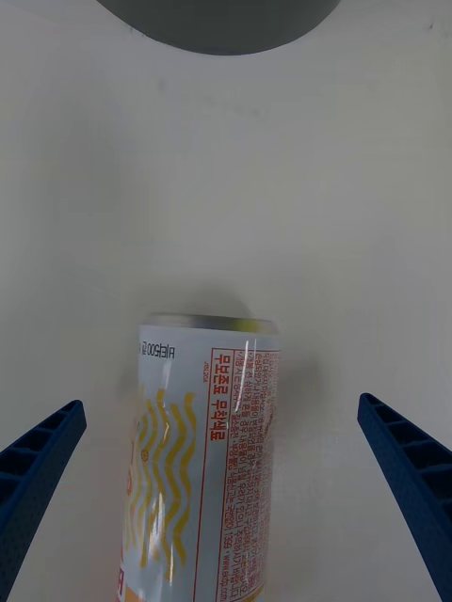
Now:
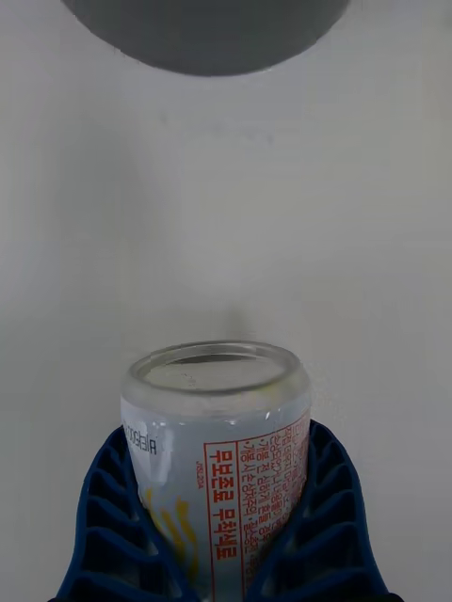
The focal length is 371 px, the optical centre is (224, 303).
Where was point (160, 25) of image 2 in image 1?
out of view
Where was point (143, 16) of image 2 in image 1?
out of view
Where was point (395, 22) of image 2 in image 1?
[383, 21]
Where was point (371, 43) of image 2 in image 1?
[360, 38]
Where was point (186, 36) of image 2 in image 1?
[190, 11]
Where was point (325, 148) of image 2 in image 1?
[312, 130]
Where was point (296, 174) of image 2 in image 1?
[284, 152]
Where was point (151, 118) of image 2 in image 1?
[151, 88]
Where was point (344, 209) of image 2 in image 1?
[326, 188]
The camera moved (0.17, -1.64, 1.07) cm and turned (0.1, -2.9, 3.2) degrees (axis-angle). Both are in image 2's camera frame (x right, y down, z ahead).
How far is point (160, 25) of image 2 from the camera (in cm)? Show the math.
In image 1: out of view, so can't triangulate
Estimated depth ≈ 13.8 cm
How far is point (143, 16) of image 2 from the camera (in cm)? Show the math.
In image 1: out of view, so can't triangulate
Estimated depth ≈ 13.5 cm
